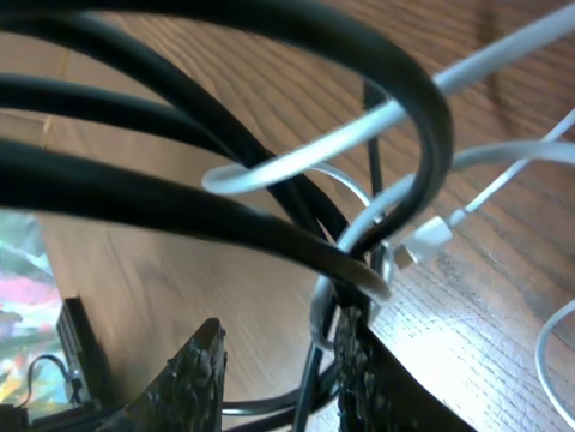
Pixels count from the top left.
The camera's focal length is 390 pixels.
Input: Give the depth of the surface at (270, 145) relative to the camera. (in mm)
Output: 313mm
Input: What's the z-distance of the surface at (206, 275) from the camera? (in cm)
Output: 36.2cm
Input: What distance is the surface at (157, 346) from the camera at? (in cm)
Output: 41.6cm
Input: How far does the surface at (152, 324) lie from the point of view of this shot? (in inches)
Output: 16.8in
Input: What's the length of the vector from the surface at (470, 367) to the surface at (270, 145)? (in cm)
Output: 20.5cm
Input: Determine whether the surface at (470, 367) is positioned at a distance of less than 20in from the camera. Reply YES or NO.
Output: YES
